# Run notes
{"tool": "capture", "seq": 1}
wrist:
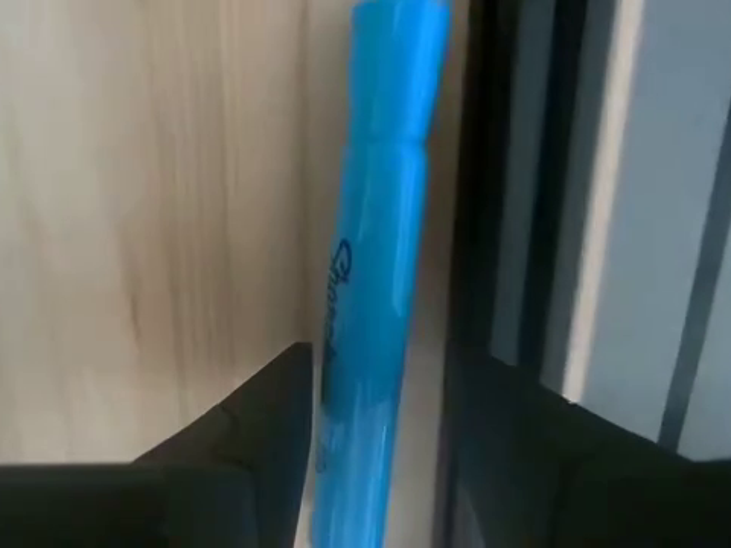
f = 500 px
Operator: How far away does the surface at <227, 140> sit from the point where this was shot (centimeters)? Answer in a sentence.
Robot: The camera's distance to the surface at <227, 140> comes out to 9.7 cm.
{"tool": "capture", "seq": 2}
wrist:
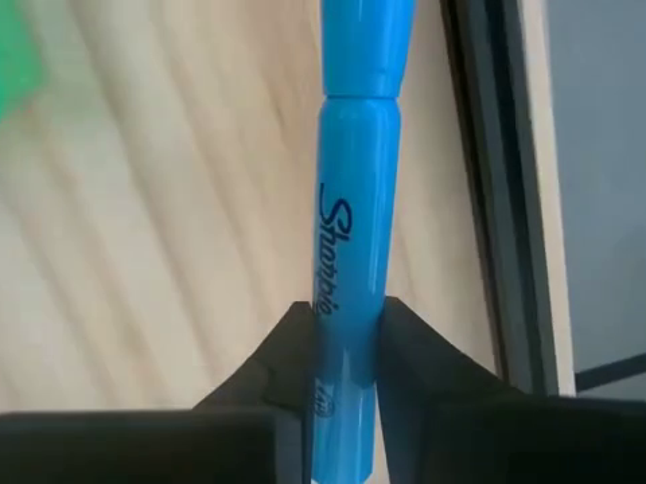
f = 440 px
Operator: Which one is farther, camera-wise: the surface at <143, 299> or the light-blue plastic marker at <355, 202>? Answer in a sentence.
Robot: Between the surface at <143, 299> and the light-blue plastic marker at <355, 202>, the one lying at greater depth is the surface at <143, 299>.
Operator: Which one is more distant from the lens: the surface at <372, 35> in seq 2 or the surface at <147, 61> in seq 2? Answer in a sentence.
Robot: Ranking the surface at <372, 35> in seq 2 and the surface at <147, 61> in seq 2 by depth, the farther comes out as the surface at <147, 61> in seq 2.
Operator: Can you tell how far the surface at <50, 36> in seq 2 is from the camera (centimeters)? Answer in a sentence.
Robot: Seen from the camera, the surface at <50, 36> in seq 2 lies at a depth of 15.1 cm.
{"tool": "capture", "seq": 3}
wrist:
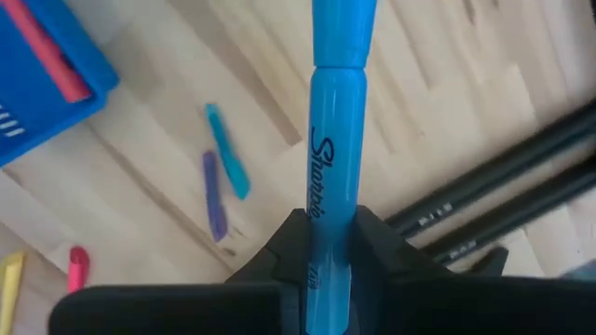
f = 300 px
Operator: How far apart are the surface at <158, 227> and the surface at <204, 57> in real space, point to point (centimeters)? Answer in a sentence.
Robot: The 3D distance between the surface at <158, 227> and the surface at <204, 57> comes to 16.7 cm.
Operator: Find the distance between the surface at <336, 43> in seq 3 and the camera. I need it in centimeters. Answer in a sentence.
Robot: The camera is separated from the surface at <336, 43> in seq 3 by 7.7 cm.
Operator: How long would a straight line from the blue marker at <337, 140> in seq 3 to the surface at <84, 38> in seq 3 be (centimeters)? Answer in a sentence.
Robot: Measured in 3D, the distance from the blue marker at <337, 140> in seq 3 to the surface at <84, 38> in seq 3 is 23.0 cm.
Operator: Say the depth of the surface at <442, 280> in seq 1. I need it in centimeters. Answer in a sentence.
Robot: The surface at <442, 280> in seq 1 sits 11.4 cm from the camera.
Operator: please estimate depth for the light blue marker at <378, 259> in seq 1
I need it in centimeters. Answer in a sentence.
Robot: Relative to the camera, the light blue marker at <378, 259> in seq 1 sits at a depth of 8.9 cm.
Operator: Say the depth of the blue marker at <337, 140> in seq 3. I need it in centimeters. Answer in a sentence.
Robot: The camera depth at the blue marker at <337, 140> in seq 3 is 8.3 cm.
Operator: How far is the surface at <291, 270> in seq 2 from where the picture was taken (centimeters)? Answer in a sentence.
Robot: Along the camera's viewing axis, the surface at <291, 270> in seq 2 is 19.3 cm out.
